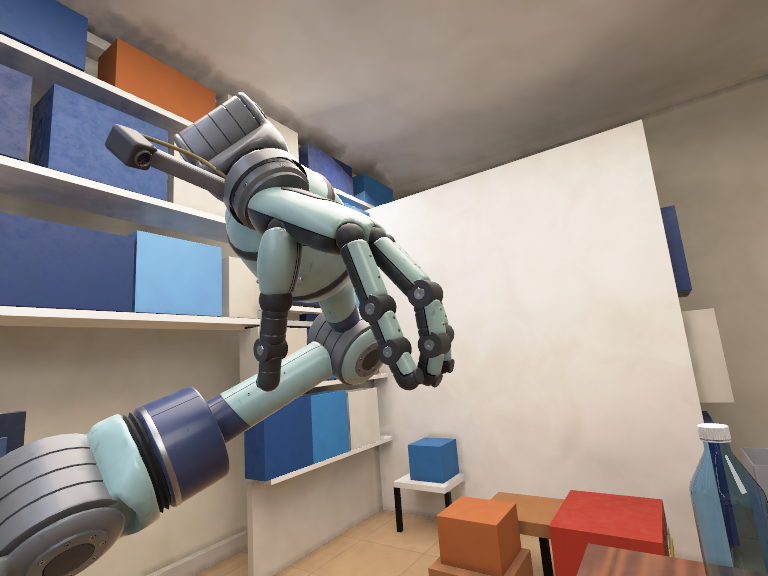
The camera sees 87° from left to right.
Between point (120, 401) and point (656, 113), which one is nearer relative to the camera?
point (120, 401)

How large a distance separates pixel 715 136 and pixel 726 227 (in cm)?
72.0

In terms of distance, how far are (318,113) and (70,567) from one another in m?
3.129

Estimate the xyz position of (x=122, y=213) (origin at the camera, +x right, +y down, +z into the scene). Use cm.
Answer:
(-137.3, -39.1, 213.0)

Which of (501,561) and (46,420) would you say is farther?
(46,420)

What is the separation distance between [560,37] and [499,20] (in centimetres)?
45.0

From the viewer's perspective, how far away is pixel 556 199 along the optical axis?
9.110ft

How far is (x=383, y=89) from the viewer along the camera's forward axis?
9.311ft

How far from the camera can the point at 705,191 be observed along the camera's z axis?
3122 mm

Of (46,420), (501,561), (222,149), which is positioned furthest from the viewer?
(46,420)

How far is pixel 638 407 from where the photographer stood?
2393 millimetres

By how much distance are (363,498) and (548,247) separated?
2.326 meters

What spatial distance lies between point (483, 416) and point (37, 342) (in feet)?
8.846

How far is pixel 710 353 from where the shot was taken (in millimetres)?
2292

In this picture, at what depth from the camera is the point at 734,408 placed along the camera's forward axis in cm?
289.9

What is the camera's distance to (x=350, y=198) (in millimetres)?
3508

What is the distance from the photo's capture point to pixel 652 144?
335.2 cm

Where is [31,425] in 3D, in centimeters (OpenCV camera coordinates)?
(-174.1, 67.9, 200.4)

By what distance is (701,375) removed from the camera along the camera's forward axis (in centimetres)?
230.4

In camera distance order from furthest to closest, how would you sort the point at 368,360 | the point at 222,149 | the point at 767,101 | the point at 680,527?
1. the point at 767,101
2. the point at 680,527
3. the point at 368,360
4. the point at 222,149

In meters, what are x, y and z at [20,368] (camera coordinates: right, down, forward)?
(-1.795, 0.398, 2.004)

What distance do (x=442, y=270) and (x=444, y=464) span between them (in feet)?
4.649

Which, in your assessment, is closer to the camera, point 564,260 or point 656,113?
point 564,260
